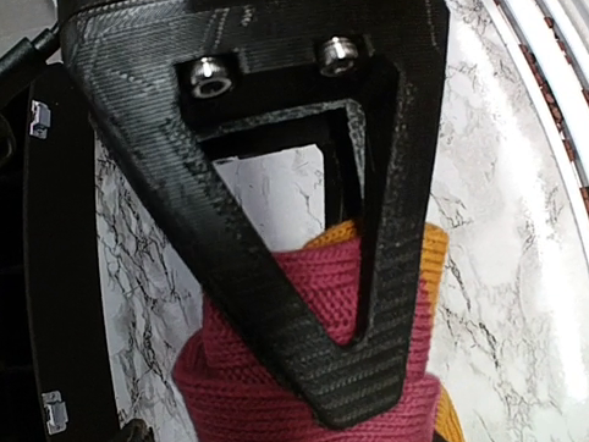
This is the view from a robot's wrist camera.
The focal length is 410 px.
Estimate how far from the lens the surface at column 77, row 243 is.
30.0 centimeters
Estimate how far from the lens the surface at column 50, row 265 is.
26.8 centimeters
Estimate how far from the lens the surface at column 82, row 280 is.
29.8 centimeters
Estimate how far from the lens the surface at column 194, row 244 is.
6.0 centimeters
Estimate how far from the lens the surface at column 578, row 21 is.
22.3 centimeters
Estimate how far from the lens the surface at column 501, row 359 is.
21.9 centimeters
